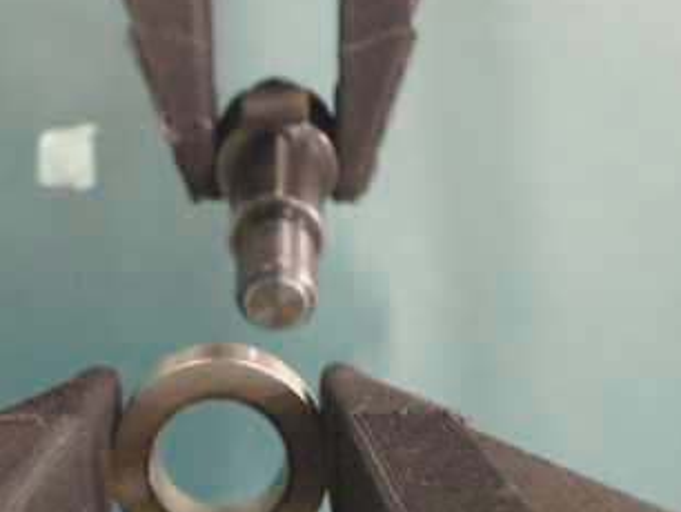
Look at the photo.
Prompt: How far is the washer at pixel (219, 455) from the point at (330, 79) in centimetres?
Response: Close to 8.1cm.

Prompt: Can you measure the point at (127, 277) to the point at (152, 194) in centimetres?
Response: ~1.8cm

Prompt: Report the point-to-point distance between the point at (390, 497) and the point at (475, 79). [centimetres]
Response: They're about 18.4cm apart.

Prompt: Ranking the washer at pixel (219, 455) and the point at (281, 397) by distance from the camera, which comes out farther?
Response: Farther: the washer at pixel (219, 455)

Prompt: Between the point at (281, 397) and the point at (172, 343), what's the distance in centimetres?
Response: Just about 8.4cm.

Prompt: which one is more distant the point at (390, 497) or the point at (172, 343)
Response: The point at (172, 343) is deeper.

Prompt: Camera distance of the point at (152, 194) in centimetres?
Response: 25.1cm, roughly.

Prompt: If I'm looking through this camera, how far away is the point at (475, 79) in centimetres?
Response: Close to 27.8cm.

